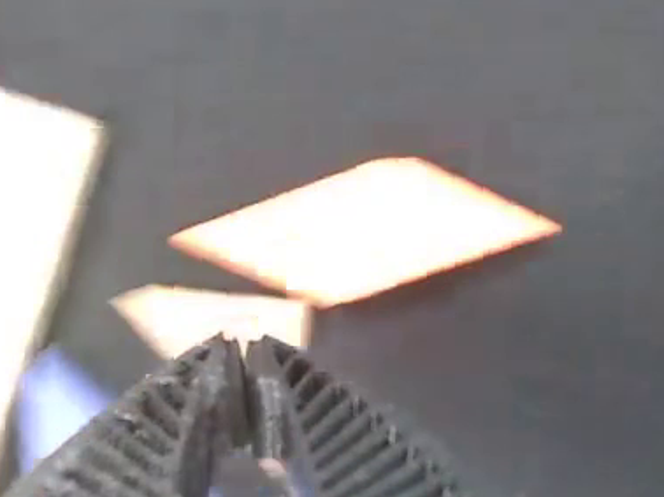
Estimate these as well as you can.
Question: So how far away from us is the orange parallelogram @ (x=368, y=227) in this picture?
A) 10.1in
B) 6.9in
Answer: B)

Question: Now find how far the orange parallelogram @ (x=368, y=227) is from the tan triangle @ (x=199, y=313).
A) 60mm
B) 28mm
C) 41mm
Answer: C)

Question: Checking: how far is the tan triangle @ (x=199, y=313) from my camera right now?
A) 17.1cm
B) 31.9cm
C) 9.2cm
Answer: A)

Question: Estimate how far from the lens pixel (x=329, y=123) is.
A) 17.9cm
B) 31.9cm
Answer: A)

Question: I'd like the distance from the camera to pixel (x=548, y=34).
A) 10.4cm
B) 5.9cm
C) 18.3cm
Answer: C)

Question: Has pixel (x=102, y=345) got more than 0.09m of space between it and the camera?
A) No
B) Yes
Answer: B)

